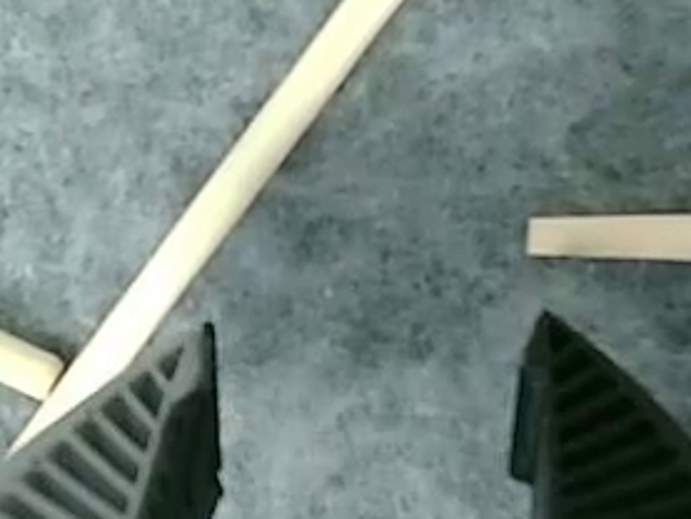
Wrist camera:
- the spot at (x=457, y=73) range from camera: 5.3 inches
- 3D distance between the spot at (x=63, y=68) and the spot at (x=73, y=123): 0.3 inches
- relative depth the spot at (x=560, y=303) wrt the spot at (x=178, y=405): 1.1 inches
- the spot at (x=597, y=118) distance from lens: 5.3 inches
- estimated 3D distance, the spot at (x=382, y=303) to the spot at (x=597, y=118): 1.4 inches
- the spot at (x=63, y=68) range from camera: 5.4 inches
